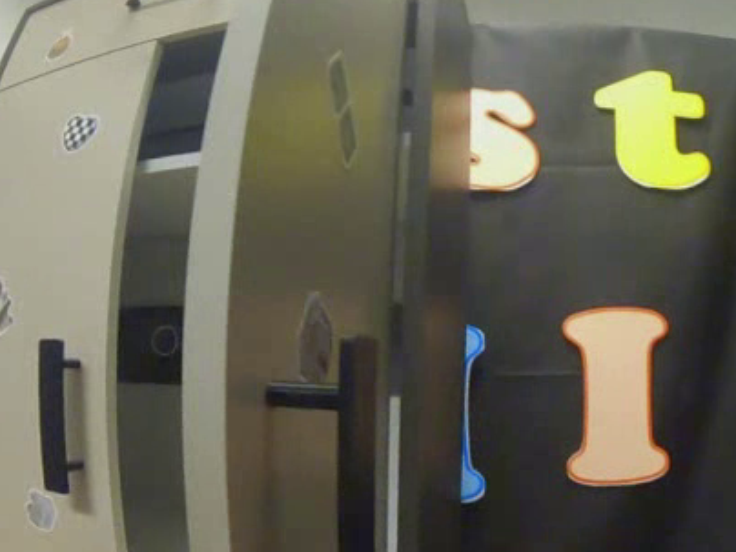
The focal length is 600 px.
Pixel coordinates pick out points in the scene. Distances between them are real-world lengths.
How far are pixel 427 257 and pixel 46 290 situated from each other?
352 millimetres

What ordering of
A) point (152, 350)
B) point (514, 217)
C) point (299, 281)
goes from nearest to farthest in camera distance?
point (299, 281) < point (152, 350) < point (514, 217)

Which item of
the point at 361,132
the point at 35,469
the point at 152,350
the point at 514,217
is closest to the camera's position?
the point at 361,132

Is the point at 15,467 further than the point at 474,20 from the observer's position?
No

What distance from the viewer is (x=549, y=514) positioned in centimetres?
85.5

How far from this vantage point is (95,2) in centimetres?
57.7

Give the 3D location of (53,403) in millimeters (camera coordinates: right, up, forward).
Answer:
(-266, -107, 430)

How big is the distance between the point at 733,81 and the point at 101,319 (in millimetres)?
1187

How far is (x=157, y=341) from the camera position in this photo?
79.9 centimetres

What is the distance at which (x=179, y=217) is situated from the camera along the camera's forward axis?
707mm

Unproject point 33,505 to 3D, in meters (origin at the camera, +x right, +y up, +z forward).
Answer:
(-0.334, -0.229, 0.460)

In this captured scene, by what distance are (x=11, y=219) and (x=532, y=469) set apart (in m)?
0.85

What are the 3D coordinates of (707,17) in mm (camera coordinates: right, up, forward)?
(714, 706, 1039)

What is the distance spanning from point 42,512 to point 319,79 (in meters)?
0.49

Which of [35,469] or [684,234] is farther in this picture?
[684,234]

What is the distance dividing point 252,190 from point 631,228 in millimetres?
902

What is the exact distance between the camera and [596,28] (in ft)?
3.57

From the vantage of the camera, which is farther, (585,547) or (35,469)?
(585,547)

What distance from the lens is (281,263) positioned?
0.21m

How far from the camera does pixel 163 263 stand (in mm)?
817

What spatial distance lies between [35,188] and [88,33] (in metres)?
0.21

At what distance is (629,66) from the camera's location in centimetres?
104.0

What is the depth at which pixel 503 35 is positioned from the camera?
3.728 feet
